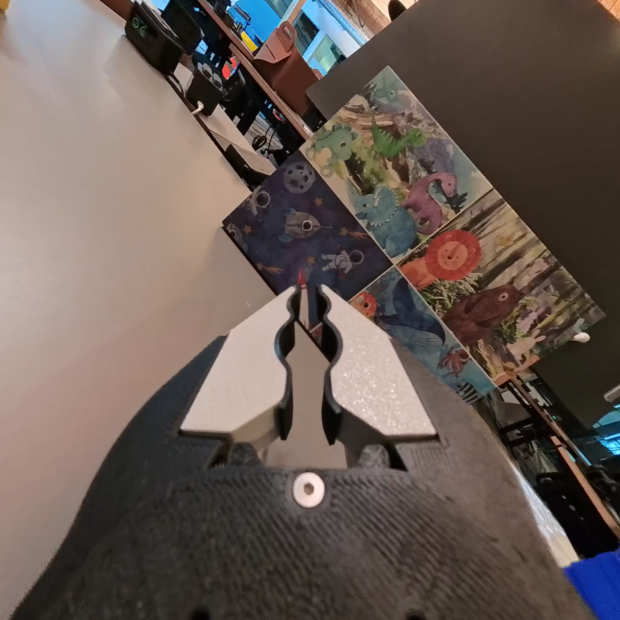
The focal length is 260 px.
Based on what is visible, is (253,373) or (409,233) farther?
(409,233)

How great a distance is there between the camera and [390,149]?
0.249 metres

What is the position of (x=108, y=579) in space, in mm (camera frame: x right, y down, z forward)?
(-31, 41, 40)

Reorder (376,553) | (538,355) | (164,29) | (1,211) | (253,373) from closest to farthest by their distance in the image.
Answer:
(376,553) < (253,373) < (1,211) < (538,355) < (164,29)

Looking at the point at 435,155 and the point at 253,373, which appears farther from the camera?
the point at 435,155

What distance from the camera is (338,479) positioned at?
0.168 ft

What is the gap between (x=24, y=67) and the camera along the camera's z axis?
20.6cm

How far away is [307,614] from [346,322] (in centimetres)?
7.7

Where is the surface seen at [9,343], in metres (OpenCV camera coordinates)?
(-0.120, 0.013, 0.104)

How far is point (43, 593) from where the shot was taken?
0.041m

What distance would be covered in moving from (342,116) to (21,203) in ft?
0.835

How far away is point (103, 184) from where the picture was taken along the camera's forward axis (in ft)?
0.632

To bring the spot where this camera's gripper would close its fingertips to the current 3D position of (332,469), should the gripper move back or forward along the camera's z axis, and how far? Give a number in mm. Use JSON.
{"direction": "back", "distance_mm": 100}

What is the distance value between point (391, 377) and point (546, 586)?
0.046 metres

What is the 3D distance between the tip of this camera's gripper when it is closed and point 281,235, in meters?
0.135

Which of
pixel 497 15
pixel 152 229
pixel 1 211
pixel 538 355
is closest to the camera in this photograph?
pixel 1 211

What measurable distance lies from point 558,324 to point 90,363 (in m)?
0.346

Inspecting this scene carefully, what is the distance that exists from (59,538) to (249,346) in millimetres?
86

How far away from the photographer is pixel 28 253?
129 millimetres

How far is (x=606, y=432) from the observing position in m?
4.015

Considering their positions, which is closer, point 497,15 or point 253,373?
point 253,373

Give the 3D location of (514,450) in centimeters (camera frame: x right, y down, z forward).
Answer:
(300.8, 206.0, 381.9)

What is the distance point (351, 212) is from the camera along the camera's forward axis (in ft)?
0.846

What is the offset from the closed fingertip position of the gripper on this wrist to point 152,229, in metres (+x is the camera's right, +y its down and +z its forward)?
(-0.121, -0.047, 0.048)

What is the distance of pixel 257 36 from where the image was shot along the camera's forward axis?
15.903ft

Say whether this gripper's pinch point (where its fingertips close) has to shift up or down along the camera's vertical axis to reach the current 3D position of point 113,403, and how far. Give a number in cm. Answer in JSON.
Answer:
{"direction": "down", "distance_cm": 5.6}

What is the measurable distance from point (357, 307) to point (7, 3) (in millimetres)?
410
